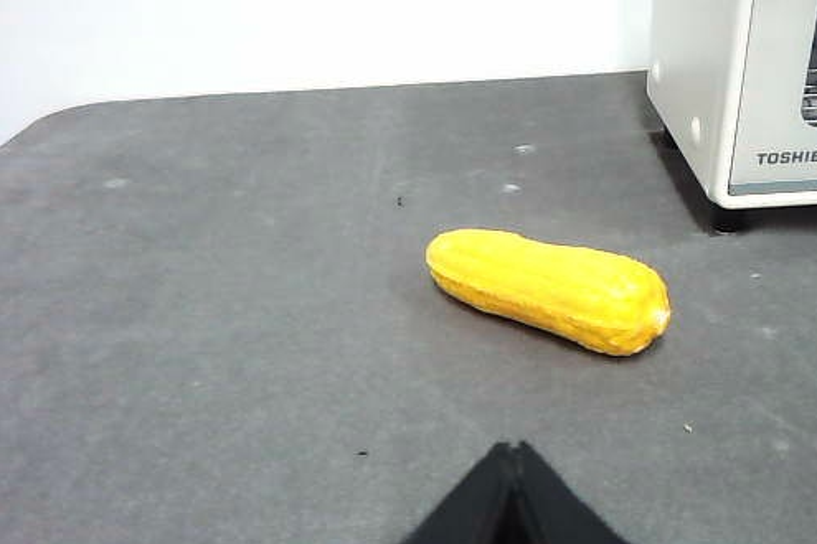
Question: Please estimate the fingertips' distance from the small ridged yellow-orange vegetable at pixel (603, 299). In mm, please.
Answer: 213 mm

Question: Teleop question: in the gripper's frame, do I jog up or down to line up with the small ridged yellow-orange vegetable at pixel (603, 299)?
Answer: down

